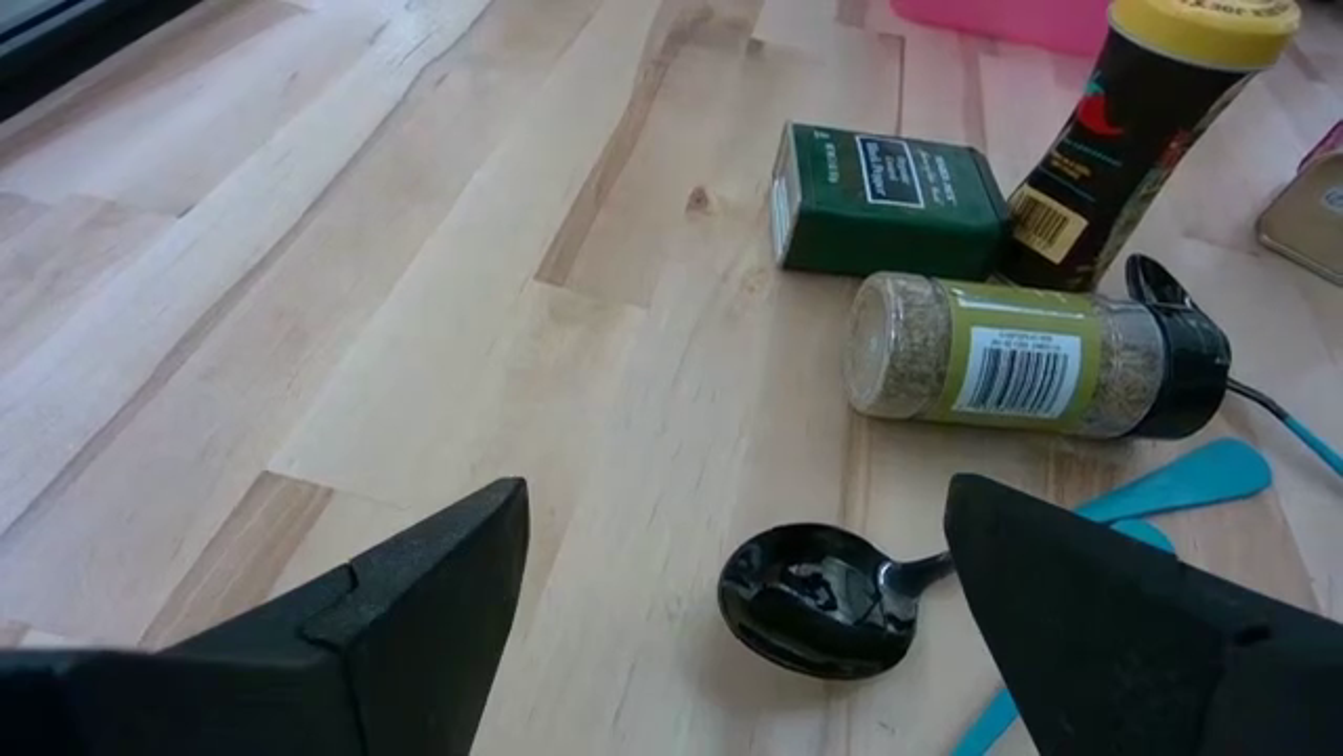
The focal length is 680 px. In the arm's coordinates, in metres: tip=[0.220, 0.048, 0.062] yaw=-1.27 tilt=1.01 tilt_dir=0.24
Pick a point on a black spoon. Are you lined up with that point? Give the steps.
Black spoon: at (819, 597)
Where the gripper would land if lowered vertically: (690, 652)
Error right in the image ≈ 0.028 m
Error up in the image ≈ 0.006 m
Image right, in the arm's axes = (cos(yaw), sin(yaw)) = (cos(-1.27), sin(-1.27)) = (0.296, -0.955)
Image up, in the arm's axes = (-sin(yaw), cos(yaw)) = (0.955, 0.296)
Move = error right × image right + error up × image up = 0.028 × (0.296, -0.955) + 0.006 × (0.955, 0.296) = (0.014, -0.025) m
New position = tip + move = (0.220, 0.048) + (0.014, -0.025) = (0.234, 0.023) m
Distance to move = √(0.014² + (-0.025)²) = 0.029 m
Lined up (within 0.02 m)? 0.029 ≥ 0.02, so no
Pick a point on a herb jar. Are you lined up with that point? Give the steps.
Herb jar: at (1094, 366)
Where the gripper would land if lowered vertically: (690, 652)
Error right in the image ≈ 0.116 m
Error up in the image ≈ 0.072 m
Image right, in the arm's axes = (cos(yaw), sin(yaw)) = (cos(-1.27), sin(-1.27)) = (0.296, -0.955)
Image up, in the arm's axes = (-sin(yaw), cos(yaw)) = (0.955, 0.296)
Move = error right × image right + error up × image up = 0.116 × (0.296, -0.955) + 0.072 × (0.955, 0.296) = (0.103, -0.089) m
New position = tip + move = (0.220, 0.048) + (0.103, -0.089) = (0.323, -0.041) m
Distance to move = √(0.103² + (-0.089)²) = 0.136 m
Lined up (within 0.02 m)? 0.136 ≥ 0.02, so no
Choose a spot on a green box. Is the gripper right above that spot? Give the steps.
Green box: at (888, 202)
Where the gripper would land if lowered vertically: (690, 652)
Error right in the image ≈ 0.070 m
Error up in the image ≈ 0.149 m
Image right, in the arm's axes = (cos(yaw), sin(yaw)) = (cos(-1.27), sin(-1.27)) = (0.296, -0.955)
Image up, in the arm's axes = (-sin(yaw), cos(yaw)) = (0.955, 0.296)
Move = error right × image right + error up × image up = 0.070 × (0.296, -0.955) + 0.149 × (0.955, 0.296) = (0.163, -0.023) m
New position = tip + move = (0.220, 0.048) + (0.163, -0.023) = (0.383, 0.025) m
Distance to move = √(0.163² + (-0.023)²) = 0.165 m
Lined up (within 0.02 m)? 0.165 ≥ 0.02, so no
